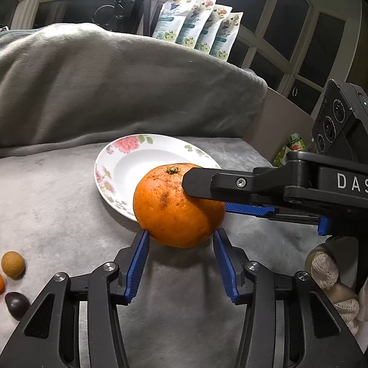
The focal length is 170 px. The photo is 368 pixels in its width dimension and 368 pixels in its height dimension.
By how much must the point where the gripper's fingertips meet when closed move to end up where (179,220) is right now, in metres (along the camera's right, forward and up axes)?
(-0.001, -0.022, 0.015)

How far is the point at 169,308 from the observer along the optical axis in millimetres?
124

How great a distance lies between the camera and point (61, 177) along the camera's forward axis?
7.64 inches

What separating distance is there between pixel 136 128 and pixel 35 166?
199 mm

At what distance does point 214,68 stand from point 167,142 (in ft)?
0.625

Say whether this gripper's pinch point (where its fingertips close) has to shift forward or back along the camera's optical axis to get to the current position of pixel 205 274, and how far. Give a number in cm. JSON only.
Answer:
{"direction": "forward", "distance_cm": 2.9}

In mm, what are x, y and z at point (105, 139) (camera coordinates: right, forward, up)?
(-144, 289, 82)

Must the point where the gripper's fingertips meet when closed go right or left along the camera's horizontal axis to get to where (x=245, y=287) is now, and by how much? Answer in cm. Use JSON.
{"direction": "right", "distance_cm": 3.0}

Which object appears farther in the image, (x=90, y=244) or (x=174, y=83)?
(x=174, y=83)

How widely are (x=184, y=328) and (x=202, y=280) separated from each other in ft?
0.175

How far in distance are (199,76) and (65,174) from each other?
296 millimetres

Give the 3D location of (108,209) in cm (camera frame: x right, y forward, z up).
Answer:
(-8.8, 18.7, -2.9)

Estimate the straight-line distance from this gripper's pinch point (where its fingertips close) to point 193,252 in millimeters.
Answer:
59

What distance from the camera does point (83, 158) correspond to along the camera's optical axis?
23.4 centimetres

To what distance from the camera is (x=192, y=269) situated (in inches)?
6.30

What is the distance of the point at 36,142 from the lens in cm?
21.7

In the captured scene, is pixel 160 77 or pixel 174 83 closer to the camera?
pixel 160 77

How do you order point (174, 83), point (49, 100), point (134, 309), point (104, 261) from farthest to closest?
point (174, 83)
point (49, 100)
point (104, 261)
point (134, 309)

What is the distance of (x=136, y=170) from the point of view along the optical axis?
9.52 inches

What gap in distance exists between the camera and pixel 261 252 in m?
0.196

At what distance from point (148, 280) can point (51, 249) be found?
102 millimetres

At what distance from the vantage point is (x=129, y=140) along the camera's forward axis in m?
0.254

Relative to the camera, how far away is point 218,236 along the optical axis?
0.112m

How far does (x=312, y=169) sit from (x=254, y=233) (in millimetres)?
187

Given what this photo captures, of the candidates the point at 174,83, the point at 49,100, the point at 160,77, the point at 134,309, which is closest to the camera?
the point at 134,309

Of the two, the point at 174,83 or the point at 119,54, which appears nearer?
the point at 119,54

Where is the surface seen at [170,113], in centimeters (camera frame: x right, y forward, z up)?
(-2.8, 33.3, 14.2)
